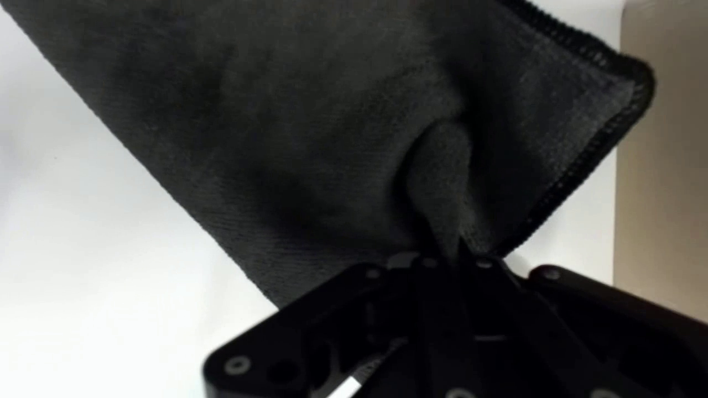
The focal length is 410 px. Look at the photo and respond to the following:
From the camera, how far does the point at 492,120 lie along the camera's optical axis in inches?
5.77

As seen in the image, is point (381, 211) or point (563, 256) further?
point (563, 256)

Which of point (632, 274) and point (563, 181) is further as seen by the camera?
point (632, 274)

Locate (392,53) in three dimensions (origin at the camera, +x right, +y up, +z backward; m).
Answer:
(0.015, 0.063, -0.173)

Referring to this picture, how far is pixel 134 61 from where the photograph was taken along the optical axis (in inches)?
6.59

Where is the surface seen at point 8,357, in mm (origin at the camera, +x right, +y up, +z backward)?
(-168, -75, -196)

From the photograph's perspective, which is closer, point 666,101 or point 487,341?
point 487,341

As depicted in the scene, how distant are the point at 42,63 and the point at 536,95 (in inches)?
8.01

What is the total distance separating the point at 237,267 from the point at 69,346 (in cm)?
9.0

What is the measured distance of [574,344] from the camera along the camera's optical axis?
0.278ft

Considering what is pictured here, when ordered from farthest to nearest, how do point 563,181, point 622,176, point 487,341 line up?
point 622,176, point 563,181, point 487,341

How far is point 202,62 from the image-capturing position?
175 mm

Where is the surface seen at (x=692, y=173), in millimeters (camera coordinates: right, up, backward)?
(132, 11, -159)

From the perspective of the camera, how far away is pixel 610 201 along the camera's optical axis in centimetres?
20.5

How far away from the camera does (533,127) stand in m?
0.131

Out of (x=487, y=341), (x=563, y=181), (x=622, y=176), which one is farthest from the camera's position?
(x=622, y=176)

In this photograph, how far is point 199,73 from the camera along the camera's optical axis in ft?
0.578

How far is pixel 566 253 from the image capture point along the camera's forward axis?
8.18 inches

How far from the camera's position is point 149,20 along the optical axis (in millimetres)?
167

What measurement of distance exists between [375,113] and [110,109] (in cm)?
11.0

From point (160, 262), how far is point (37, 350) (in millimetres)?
74

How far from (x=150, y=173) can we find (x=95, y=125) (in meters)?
0.038

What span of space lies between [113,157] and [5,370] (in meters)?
0.118
